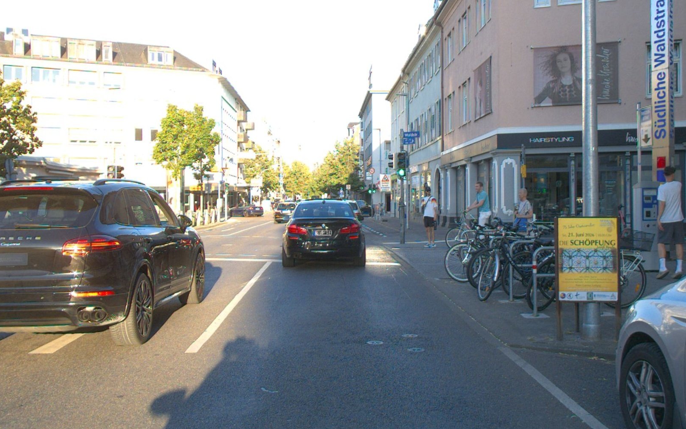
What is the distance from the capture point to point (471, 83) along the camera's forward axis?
30.9m

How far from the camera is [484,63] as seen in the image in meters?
28.2

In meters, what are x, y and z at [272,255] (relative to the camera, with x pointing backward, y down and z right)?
(-18.65, 1.05, -1.91)

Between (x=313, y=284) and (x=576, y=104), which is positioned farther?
(x=576, y=104)

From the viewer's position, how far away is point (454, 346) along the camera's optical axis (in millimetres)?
7294

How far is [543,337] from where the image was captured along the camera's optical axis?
746 cm

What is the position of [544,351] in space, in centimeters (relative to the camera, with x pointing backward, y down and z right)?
(-707, 133, 206)

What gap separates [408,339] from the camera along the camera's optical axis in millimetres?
7714

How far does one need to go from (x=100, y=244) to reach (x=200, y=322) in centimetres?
241

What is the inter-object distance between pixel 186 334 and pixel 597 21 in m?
5.61

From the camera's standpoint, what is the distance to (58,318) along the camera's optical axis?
622cm

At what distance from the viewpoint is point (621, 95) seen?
80.9ft

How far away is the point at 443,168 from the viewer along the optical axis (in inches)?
1494

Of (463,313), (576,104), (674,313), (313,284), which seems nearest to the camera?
(674,313)

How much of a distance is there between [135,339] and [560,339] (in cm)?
440

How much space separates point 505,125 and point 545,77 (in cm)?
224

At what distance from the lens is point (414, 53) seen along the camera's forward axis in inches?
1850

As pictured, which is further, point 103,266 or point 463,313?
point 463,313

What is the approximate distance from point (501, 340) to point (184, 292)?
4222 millimetres

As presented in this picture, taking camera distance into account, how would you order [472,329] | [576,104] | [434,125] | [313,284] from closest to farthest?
1. [472,329]
2. [313,284]
3. [576,104]
4. [434,125]

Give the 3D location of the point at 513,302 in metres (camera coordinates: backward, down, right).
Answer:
(-10.12, 1.22, 2.49)

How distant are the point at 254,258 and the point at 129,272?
1127 centimetres

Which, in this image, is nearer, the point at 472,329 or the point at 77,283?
the point at 77,283
